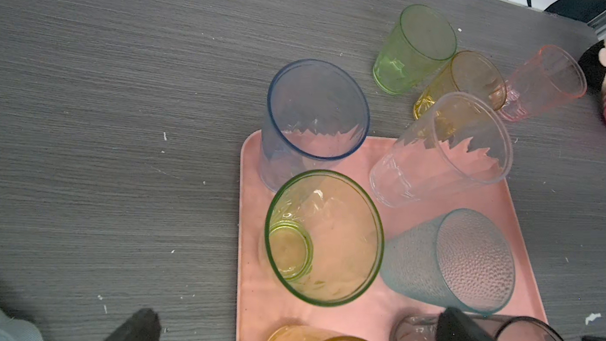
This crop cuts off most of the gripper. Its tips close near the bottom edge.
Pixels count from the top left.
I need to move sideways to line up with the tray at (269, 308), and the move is 25 mm to the left.
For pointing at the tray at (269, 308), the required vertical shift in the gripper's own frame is down.
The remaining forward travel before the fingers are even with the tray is 141 mm.
